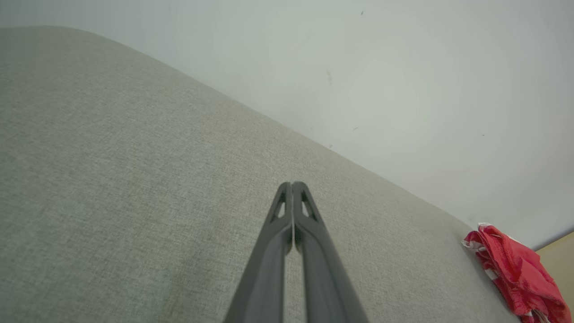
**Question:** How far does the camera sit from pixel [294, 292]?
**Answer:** 16.4 centimetres

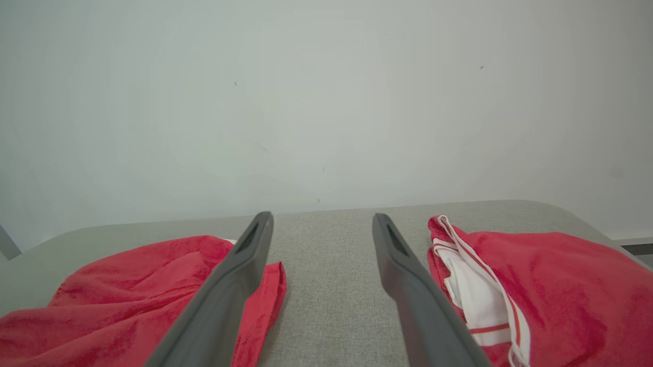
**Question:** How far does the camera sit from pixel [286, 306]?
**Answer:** 26.6 centimetres

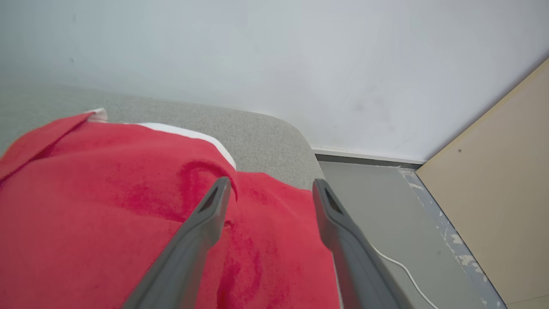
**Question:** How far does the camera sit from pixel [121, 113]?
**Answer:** 28.6 centimetres

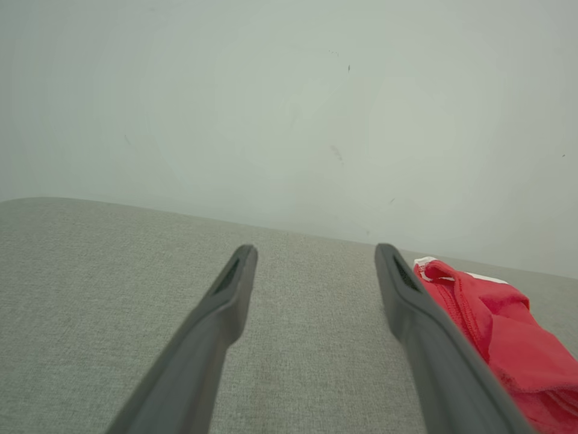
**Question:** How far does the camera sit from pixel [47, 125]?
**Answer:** 54.8 centimetres

